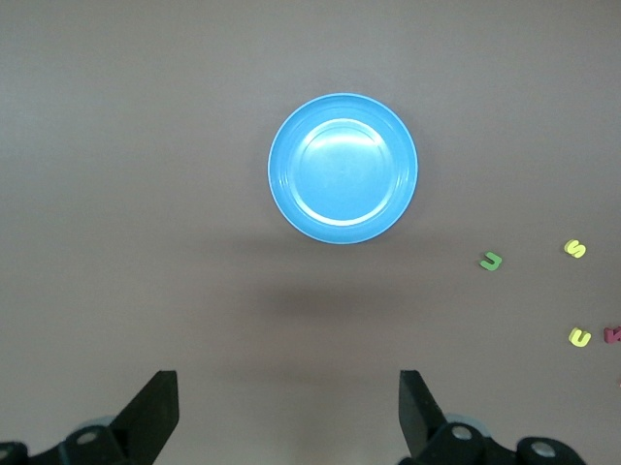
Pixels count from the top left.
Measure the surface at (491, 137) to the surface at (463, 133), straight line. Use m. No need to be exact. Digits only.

0.04

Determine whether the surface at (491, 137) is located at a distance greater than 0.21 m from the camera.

Yep

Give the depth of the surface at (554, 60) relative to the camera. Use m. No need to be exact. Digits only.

0.48

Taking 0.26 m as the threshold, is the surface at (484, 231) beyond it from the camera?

Yep

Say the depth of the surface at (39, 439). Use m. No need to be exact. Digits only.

0.64

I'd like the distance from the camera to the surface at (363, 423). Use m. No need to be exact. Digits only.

0.59

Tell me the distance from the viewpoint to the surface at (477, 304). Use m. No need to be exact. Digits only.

0.54

